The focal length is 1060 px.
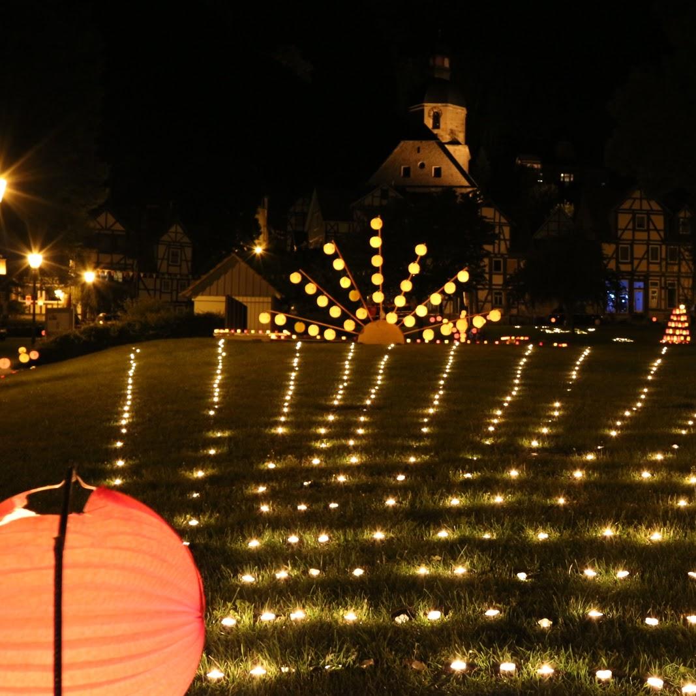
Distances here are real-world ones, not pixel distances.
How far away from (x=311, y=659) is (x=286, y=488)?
12.1 feet

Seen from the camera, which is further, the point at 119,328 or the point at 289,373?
the point at 119,328

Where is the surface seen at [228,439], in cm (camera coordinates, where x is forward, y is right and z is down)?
(1073, -121, 93)

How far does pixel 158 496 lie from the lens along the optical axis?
7.85m

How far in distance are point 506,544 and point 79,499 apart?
3.36 m

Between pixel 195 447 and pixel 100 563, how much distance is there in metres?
7.25

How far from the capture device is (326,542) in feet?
21.3

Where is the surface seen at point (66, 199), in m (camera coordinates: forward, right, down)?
(45.62, -12.09, -6.37)

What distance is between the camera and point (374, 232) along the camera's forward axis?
47531mm

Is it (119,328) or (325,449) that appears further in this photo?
(119,328)

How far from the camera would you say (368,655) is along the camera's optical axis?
4582mm

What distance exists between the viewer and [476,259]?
4981 centimetres

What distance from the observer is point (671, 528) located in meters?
6.71

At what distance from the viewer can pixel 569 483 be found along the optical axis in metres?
8.20

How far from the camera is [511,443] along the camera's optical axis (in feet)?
33.7

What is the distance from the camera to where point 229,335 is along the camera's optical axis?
32.0m

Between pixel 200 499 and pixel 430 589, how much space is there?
2745 mm

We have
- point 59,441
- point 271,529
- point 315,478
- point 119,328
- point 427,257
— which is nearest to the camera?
point 271,529

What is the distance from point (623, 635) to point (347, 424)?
23.7ft

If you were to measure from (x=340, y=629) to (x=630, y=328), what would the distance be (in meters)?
48.8

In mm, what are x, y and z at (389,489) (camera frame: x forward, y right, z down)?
(8062, 317, 1075)

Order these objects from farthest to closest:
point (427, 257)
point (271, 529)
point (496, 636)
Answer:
1. point (427, 257)
2. point (271, 529)
3. point (496, 636)

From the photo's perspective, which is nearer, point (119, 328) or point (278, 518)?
point (278, 518)
